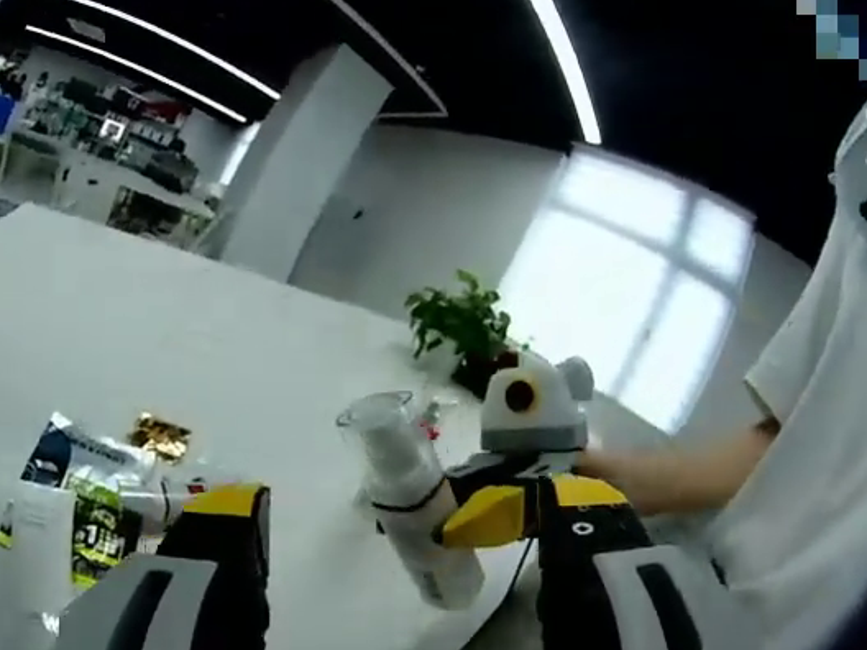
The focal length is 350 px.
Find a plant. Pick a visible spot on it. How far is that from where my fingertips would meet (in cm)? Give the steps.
Where the fingertips would meet: at (394, 455), depth ≈ 12.4 cm
Plant: at (465, 317), depth ≈ 109.0 cm
Ahead = object depth − fingertip depth = 109.0 − 12.4 = 96.6 cm
Right of the fingertips ≈ 20.4 cm
Down from the fingertips ≈ -6.3 cm
Total distance = √(ahead² + right² + down²) = √(96.6² + 20.4² + (-6.3)²) = 98.9 cm
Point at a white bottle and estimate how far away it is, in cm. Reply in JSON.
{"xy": [406, 486], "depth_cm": 12.4}
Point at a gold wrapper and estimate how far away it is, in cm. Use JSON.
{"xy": [155, 435], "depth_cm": 28.2}
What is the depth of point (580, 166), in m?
2.428
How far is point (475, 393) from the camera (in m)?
1.187
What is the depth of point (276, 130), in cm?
252.0
